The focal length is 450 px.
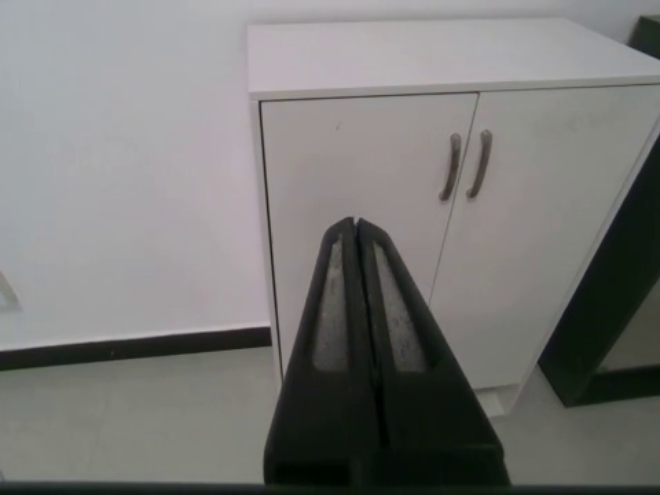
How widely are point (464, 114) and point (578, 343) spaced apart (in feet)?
2.19

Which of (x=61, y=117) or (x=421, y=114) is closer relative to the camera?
(x=421, y=114)

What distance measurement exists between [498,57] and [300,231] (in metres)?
0.32

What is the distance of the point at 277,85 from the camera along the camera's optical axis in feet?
1.46

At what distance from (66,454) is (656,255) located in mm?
1159

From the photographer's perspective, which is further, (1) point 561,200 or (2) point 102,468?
(2) point 102,468

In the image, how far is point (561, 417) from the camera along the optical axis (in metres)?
1.01

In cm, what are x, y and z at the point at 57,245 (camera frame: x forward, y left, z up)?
(83.6, 51.5, 0.4)

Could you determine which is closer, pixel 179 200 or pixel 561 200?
pixel 561 200

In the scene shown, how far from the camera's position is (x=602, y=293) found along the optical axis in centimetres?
85.5

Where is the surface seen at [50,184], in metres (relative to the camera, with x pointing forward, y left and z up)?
(0.757, 0.478, 0.107)

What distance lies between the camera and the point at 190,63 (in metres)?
0.67

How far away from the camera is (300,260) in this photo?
1.919 ft

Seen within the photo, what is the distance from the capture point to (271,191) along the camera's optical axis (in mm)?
508

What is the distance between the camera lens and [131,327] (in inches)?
39.60

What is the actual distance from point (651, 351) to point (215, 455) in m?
0.91

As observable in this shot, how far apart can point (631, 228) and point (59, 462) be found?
3.837ft

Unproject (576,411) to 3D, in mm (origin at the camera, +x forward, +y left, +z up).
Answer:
(1021, -556, -371)

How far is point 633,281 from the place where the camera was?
2.572ft

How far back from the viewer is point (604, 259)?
844 millimetres

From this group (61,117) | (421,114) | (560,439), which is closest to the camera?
(421,114)

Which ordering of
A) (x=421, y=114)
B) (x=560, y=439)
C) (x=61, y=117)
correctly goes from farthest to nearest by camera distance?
(x=560, y=439) > (x=61, y=117) > (x=421, y=114)

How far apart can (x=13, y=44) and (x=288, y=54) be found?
0.41 metres
